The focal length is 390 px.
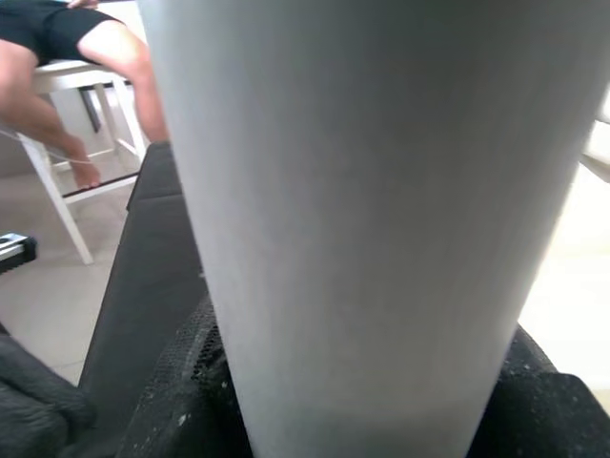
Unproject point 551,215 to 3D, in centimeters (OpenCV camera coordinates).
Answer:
(3.3, -0.1, 5.3)

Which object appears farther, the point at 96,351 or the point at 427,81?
the point at 96,351

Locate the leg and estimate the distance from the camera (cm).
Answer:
(372, 210), 4.7 cm

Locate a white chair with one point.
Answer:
(44, 170)

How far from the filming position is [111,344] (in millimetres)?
222

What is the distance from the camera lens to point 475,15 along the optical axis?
0.123 feet

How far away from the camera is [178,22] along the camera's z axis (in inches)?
1.67

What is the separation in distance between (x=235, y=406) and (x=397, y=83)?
53 millimetres

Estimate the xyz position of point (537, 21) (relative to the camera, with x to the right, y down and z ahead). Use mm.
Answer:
(23, -20, 38)

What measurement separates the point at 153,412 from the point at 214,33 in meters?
0.052

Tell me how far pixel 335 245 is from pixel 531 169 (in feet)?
0.083

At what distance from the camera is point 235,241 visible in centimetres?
5.4

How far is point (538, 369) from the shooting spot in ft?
0.207

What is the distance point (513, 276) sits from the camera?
5.4cm

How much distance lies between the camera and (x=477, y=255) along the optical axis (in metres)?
0.050

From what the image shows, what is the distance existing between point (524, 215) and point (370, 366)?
31 millimetres

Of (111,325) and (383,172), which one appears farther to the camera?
(111,325)

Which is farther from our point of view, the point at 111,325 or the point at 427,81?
the point at 111,325

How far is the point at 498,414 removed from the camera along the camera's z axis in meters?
0.062
